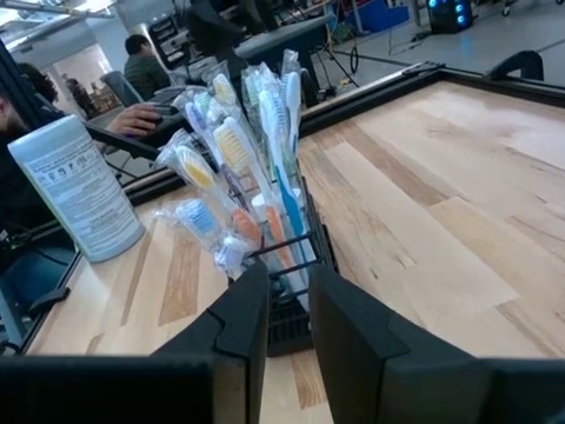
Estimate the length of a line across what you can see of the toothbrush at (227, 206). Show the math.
Real span ≈ 7.5 cm
Endpoints: (179, 147), (257, 243)
Span in the image = √((257 - 179)² + (243 - 147)²) = 124 px
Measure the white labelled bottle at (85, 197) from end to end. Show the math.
Real span ≈ 21.4 cm
Endpoints: (39, 128), (122, 252)
Span in the image = √((122 - 39)² + (252 - 128)²) = 149 px
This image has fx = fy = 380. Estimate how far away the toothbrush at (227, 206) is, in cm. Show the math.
Depth = focal length · real span / span in the image = 380 · 7.5 / 124 = 23.0 cm
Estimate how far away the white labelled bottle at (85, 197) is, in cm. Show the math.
Depth = focal length · real span / span in the image = 380 · 21.4 / 149 = 54.6 cm
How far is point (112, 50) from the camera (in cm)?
450.6
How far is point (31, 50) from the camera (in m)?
4.341
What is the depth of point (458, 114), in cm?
56.7
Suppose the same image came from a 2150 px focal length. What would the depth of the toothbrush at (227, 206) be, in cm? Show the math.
Depth = focal length · real span / span in the image = 2150 · 7.5 / 124 = 130.0 cm
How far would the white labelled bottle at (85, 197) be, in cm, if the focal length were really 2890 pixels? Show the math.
Depth = focal length · real span / span in the image = 2890 · 21.4 / 149 = 415.1 cm
